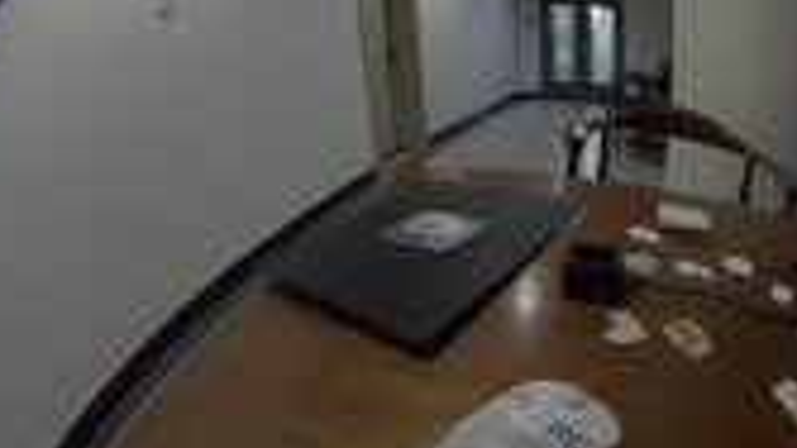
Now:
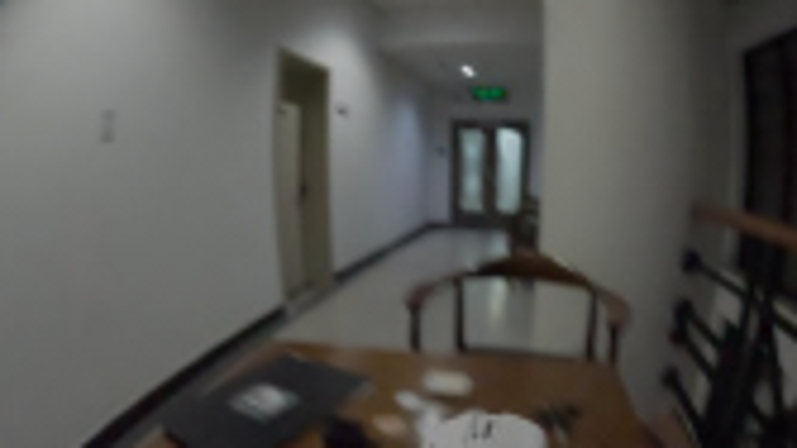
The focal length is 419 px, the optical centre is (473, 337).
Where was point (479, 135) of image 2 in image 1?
[569, 10]
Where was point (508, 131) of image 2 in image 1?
[599, 6]
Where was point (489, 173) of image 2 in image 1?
[581, 47]
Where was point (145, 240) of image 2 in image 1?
[219, 109]
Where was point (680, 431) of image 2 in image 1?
out of view
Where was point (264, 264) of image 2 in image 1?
[354, 128]
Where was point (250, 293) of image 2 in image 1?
[339, 157]
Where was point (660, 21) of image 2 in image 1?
out of view
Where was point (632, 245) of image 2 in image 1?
[780, 119]
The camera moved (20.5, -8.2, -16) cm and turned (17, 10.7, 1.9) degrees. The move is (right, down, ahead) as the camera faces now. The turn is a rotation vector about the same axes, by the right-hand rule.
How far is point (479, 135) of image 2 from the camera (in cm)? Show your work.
Match in image 1: (569, 10)
Lens distortion: too large to triangulate
Estimated depth: about 642.8 cm
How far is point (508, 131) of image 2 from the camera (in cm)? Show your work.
Match in image 1: (599, 6)
Lens distortion: too large to triangulate
Estimated depth: about 634.1 cm
